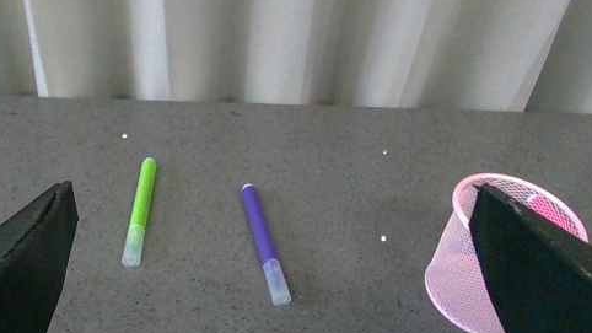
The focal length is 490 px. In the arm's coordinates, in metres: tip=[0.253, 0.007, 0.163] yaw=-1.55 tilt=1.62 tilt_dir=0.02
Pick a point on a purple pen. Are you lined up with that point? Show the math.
Purple pen: pixel (265, 245)
Spot straight below the gripper: below the picture
Error right in the picture: about 0.036 m
Error up in the picture: about 0.253 m
Picture right, in the arm's axes = (cos(yaw), sin(yaw)) = (cos(-1.55), sin(-1.55)) = (0.021, -1.000)
Picture up, in the arm's axes = (-sin(yaw), cos(yaw)) = (1.000, 0.021)
Move = error right * picture right + error up * picture up = 0.036 * (0.021, -1.000) + 0.253 * (1.000, 0.021) = (0.254, -0.031) m
Goal = tip + move = (0.253, 0.007) + (0.254, -0.031) = (0.507, -0.024) m
Length of the move = sqrt(0.254^2 + (-0.031)^2) = 0.256 m
Lined up (within 0.02 m)? 0.256 >= 0.02, so no
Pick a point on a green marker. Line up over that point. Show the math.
Green marker: pixel (138, 211)
Spot straight below the gripper: below the picture
Error right in the picture: about -0.084 m
Error up in the picture: about 0.289 m
Picture right, in the arm's axes = (cos(yaw), sin(yaw)) = (cos(-1.55), sin(-1.55)) = (0.021, -1.000)
Picture up, in the arm's axes = (-sin(yaw), cos(yaw)) = (1.000, 0.021)
Move = error right * picture right + error up * picture up = -0.084 * (0.021, -1.000) + 0.289 * (1.000, 0.021) = (0.287, 0.090) m
Goal = tip + move = (0.253, 0.007) + (0.287, 0.090) = (0.540, 0.097) m
Length of the move = sqrt(0.287^2 + 0.090^2) = 0.301 m
Lined up already (within 0.02 m)? 0.301 >= 0.02, so no
